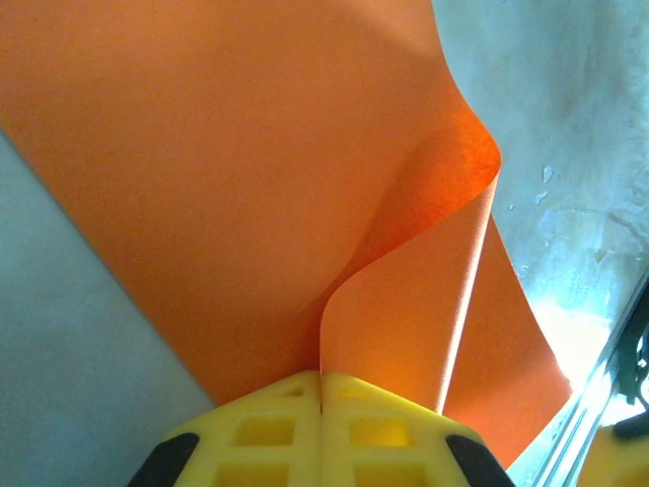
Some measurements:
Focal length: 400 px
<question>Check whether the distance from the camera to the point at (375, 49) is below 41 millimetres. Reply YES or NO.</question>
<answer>NO.</answer>
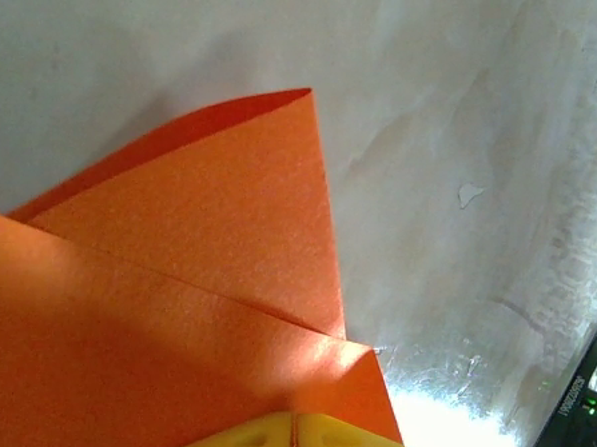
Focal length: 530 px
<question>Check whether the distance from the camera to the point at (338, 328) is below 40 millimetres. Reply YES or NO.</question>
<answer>NO.</answer>
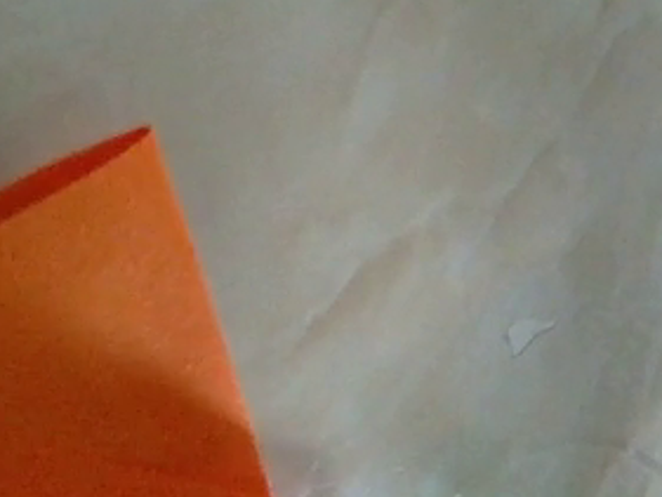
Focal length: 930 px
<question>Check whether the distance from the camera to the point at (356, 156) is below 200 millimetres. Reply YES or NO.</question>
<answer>YES.</answer>
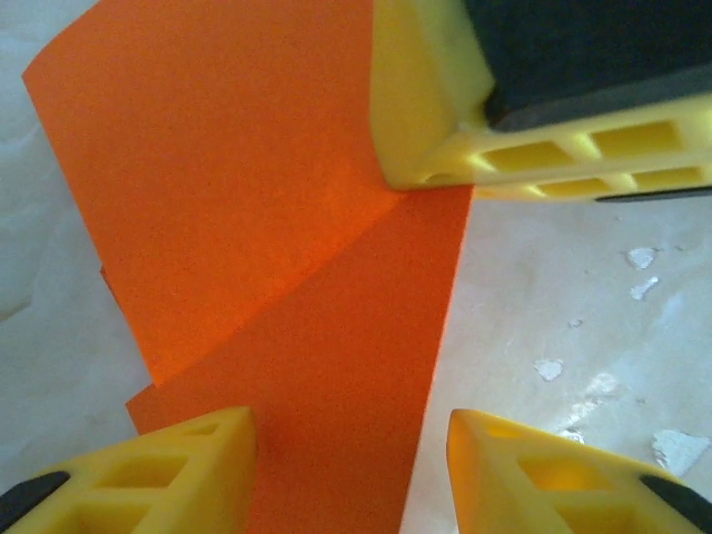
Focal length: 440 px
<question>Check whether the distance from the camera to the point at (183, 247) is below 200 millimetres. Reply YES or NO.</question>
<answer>YES.</answer>
